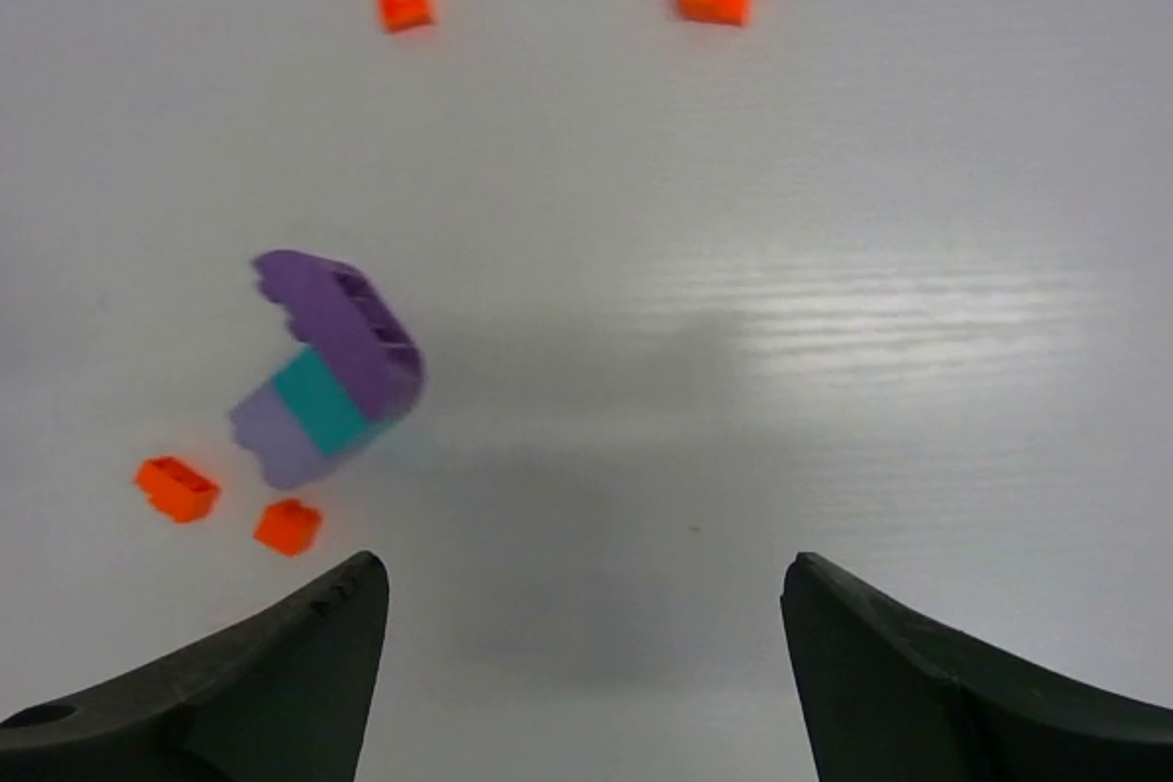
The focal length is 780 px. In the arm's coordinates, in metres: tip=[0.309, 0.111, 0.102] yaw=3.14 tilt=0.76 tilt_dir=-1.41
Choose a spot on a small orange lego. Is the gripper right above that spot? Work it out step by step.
Small orange lego: pixel (183, 494)
Going straight down, the gripper lands at: (639, 485)
Offset right in the image ≈ -0.161 m
Offset up in the image ≈ -0.003 m
Image right, in the arm's axes = (cos(yaw), sin(yaw)) = (cos(3.14), sin(3.14)) = (-1.000, 0.002)
Image up, in the arm's axes = (-sin(yaw), cos(yaw)) = (-0.002, -1.000)
Move = offset right * image right + offset up * image up = -0.161 * (-1.000, 0.002) + (-0.003) * (-0.002, -1.000) = (0.161, 0.003) m
Goal = tip + move = (0.309, 0.111) + (0.161, 0.003) = (0.470, 0.114) m
Distance to move = sqrt(0.161^2 + 0.003^2) = 0.161 m
Lined up (within 0.02 m)? 0.161 >= 0.02, so no
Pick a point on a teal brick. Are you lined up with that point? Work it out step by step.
Teal brick: pixel (305, 386)
Going straight down, the gripper lands at: (639, 485)
Offset right in the image ≈ -0.103 m
Offset up in the image ≈ 0.035 m
Image right, in the arm's axes = (cos(yaw), sin(yaw)) = (cos(3.14), sin(3.14)) = (-1.000, 0.002)
Image up, in the arm's axes = (-sin(yaw), cos(yaw)) = (-0.002, -1.000)
Move = offset right * image right + offset up * image up = -0.103 * (-1.000, 0.002) + 0.035 * (-0.002, -1.000) = (0.103, -0.035) m
Goal = tip + move = (0.309, 0.111) + (0.103, -0.035) = (0.412, 0.076) m
Distance to move = sqrt(0.103^2 + (-0.035)^2) = 0.109 m
Lined up (within 0.02 m)? 0.109 >= 0.02, so no
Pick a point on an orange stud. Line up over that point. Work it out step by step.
Orange stud: pixel (401, 16)
Going straight down, the gripper lands at: (639, 485)
Offset right in the image ≈ -0.075 m
Offset up in the image ≈ 0.155 m
Image right, in the arm's axes = (cos(yaw), sin(yaw)) = (cos(3.14), sin(3.14)) = (-1.000, 0.002)
Image up, in the arm's axes = (-sin(yaw), cos(yaw)) = (-0.002, -1.000)
Move = offset right * image right + offset up * image up = -0.075 * (-1.000, 0.002) + 0.155 * (-0.002, -1.000) = (0.075, -0.155) m
Goal = tip + move = (0.309, 0.111) + (0.075, -0.155) = (0.384, -0.044) m
Distance to move = sqrt(0.075^2 + (-0.155)^2) = 0.172 m
Lined up before the move (within 0.02 m)? 0.172 >= 0.02, so no
